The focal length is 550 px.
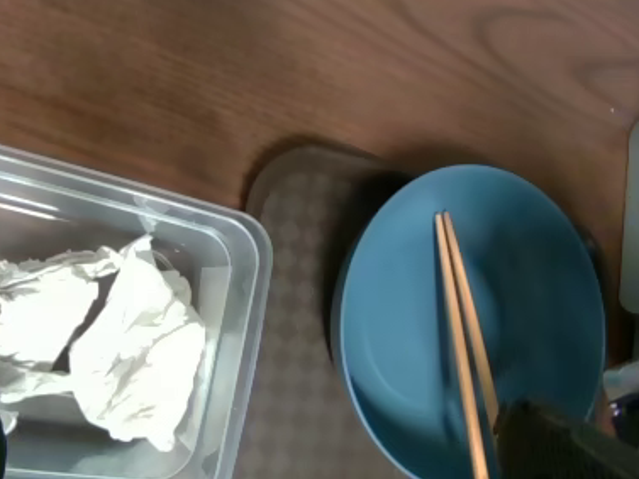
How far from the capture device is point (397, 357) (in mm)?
382

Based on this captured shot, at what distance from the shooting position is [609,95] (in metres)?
0.51

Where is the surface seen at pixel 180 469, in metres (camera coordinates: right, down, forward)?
(-0.063, 0.104, 0.242)

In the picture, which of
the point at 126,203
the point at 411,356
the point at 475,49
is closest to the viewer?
the point at 126,203

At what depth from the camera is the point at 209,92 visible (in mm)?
342

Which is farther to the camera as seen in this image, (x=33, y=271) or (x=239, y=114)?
(x=239, y=114)

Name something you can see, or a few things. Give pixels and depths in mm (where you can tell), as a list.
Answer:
- wooden chopsticks (461, 334): 379 mm
- clear tub (209, 249)

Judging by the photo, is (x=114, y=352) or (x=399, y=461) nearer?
(x=114, y=352)

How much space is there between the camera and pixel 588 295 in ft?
1.31

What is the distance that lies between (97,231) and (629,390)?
0.890ft

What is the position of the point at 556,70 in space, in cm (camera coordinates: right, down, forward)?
(19.3, -14.0, 47.9)

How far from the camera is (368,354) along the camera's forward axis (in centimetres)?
37.1

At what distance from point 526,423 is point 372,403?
0.28 metres

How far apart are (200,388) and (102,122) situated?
0.17 meters

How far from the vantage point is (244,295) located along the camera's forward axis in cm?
24.7

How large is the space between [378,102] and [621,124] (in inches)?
9.54

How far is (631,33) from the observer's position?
20.64 inches

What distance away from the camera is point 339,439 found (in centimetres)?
35.9
